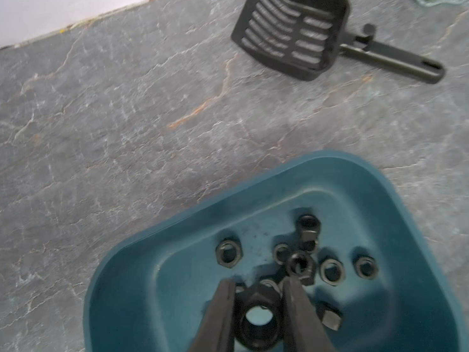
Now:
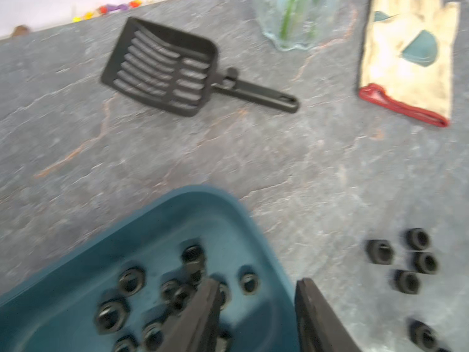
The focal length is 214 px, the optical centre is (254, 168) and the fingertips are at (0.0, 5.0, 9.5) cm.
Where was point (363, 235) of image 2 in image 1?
out of view
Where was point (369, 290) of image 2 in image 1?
out of view
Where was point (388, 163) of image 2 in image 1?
out of view
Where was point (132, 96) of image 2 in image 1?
[255, 55]
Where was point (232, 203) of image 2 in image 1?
[376, 176]
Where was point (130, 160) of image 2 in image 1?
[247, 121]
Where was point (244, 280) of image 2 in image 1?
[360, 262]
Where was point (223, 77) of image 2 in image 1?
[353, 37]
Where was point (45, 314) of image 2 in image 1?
[176, 246]
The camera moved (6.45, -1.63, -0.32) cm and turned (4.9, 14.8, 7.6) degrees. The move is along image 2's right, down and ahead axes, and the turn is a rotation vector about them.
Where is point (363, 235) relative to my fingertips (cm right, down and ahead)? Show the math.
Same point in image 1: out of view, so can't triangulate
Estimated depth ≈ 24.3 cm
Right of the camera ≈ 12.4 cm
Down from the camera ≈ 7.1 cm
From the fingertips = (right, down, depth) - fingertips = (12.4, 7.1, 24.3) - (0.0, 5.0, 9.5) = (12.4, 2.1, 14.8) cm
Between the fingers? no
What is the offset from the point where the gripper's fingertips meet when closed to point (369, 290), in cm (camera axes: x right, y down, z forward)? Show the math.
Same point in image 1: out of view, so can't triangulate
Estimated depth ≈ 22.6 cm
Right of the camera ≈ 12.2 cm
Down from the camera ≈ 12.1 cm
From the fingertips = (right, down, depth) - fingertips = (12.2, 12.1, 22.6) - (0.0, 5.0, 9.5) = (12.2, 7.1, 13.1) cm
Between the fingers? no
